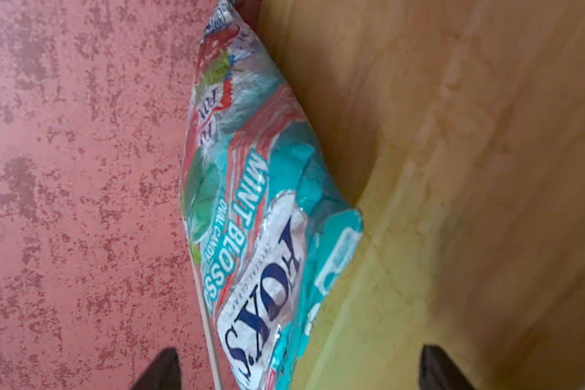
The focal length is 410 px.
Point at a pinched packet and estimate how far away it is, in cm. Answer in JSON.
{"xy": [274, 228], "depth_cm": 15.9}
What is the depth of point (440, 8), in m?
0.105
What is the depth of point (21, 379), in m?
0.319
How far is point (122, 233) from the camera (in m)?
0.282
